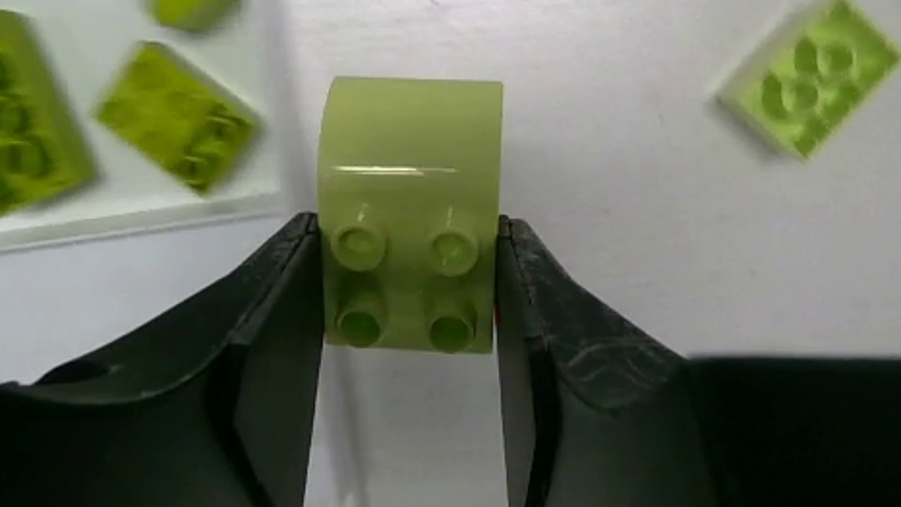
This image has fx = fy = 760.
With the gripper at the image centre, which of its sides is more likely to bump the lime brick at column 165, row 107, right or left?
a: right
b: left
b: left
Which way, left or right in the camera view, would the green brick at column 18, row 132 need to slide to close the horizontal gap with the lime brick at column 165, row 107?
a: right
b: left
a: right
